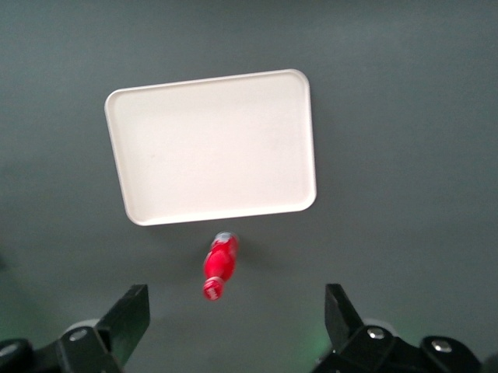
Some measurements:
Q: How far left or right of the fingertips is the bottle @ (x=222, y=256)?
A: It's 0.046 metres left.
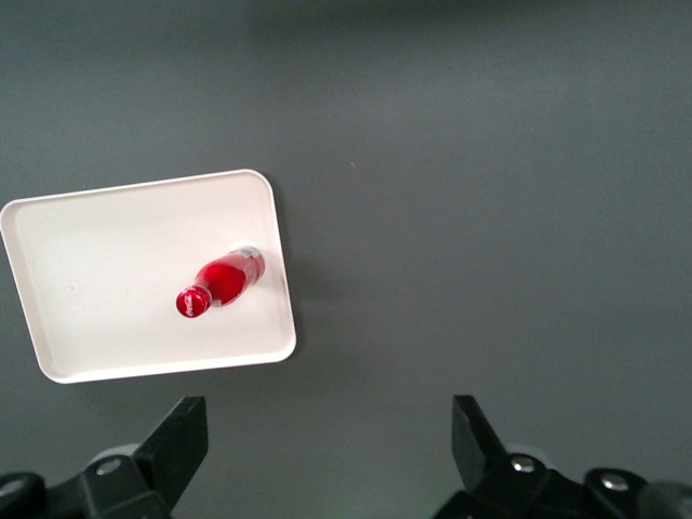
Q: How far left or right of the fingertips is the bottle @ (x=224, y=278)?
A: It's 0.126 metres left.
